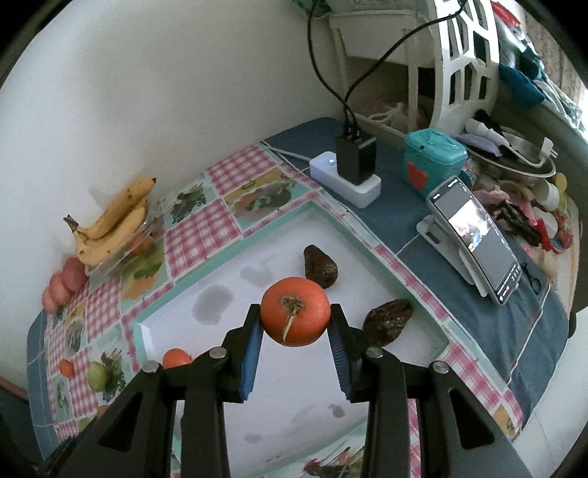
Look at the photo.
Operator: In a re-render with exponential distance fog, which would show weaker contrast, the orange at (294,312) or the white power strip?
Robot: the white power strip
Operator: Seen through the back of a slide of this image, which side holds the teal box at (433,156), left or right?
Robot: left
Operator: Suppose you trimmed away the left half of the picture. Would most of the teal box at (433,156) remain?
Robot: yes
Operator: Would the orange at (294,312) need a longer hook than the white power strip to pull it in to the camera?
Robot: no
